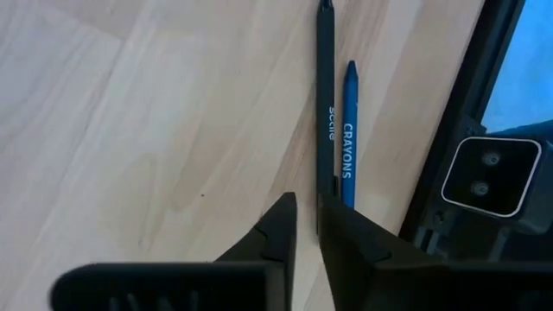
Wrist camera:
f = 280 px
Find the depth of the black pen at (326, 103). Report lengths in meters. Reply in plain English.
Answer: The black pen at (326, 103) lies at roughly 0.154 m from the camera.
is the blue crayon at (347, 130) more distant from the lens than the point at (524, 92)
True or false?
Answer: false
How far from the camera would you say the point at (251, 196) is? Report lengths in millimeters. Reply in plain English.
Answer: The camera sees the point at (251, 196) at a depth of 152 mm.
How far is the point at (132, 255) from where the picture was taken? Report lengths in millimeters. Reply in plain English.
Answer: From the viewpoint of this photo, the point at (132, 255) is 136 mm away.
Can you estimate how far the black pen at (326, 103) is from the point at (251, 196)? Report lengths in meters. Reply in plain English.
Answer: The point at (251, 196) and the black pen at (326, 103) sit about 0.065 m from each other.
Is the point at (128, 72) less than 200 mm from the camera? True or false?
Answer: true
